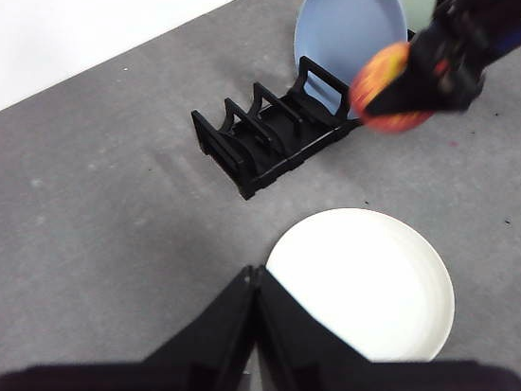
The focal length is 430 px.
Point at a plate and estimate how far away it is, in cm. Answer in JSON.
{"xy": [364, 273], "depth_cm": 49.8}
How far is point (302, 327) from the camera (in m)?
0.091
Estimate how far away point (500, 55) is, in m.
0.328
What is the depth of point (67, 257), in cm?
55.7
